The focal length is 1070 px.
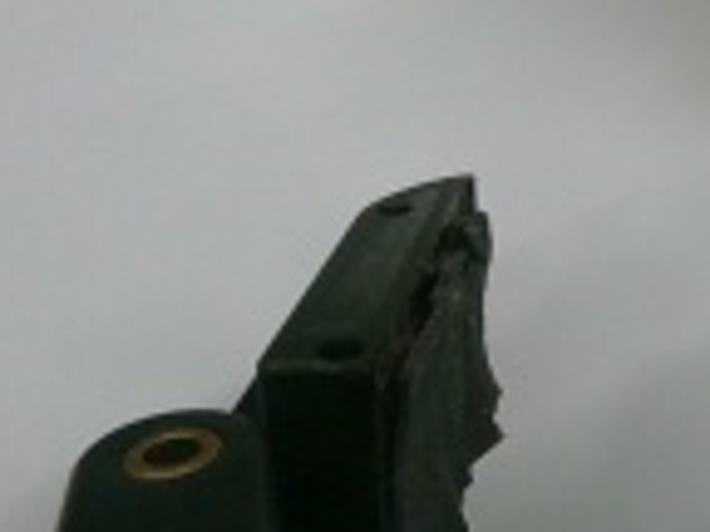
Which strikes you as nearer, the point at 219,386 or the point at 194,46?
the point at 219,386

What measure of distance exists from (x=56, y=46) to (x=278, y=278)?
0.209 ft

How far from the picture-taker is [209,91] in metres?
0.195

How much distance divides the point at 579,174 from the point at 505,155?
13 mm

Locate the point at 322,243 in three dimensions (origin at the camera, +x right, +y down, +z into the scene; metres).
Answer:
(-0.004, -0.004, 0.176)

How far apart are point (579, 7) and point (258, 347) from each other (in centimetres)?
8.5

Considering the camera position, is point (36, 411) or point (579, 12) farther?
point (579, 12)

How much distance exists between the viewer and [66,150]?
7.57 inches

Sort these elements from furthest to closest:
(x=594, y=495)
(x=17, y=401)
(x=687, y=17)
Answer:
(x=687, y=17) > (x=17, y=401) > (x=594, y=495)

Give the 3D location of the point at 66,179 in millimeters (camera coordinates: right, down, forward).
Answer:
(-45, -14, 189)

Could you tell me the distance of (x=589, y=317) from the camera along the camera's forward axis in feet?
0.535

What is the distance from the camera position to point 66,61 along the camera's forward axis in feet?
0.662

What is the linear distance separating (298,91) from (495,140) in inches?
1.40

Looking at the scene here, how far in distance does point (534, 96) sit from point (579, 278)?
0.123 feet

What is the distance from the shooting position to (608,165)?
176mm

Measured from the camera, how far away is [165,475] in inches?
2.80

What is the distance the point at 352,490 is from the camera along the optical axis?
0.249ft

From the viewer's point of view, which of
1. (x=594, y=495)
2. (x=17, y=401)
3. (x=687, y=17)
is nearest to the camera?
(x=594, y=495)

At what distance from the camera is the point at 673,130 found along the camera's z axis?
0.178 metres

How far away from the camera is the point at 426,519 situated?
0.082 meters

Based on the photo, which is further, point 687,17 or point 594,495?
point 687,17

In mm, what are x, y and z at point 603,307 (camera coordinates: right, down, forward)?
(38, 7, 163)
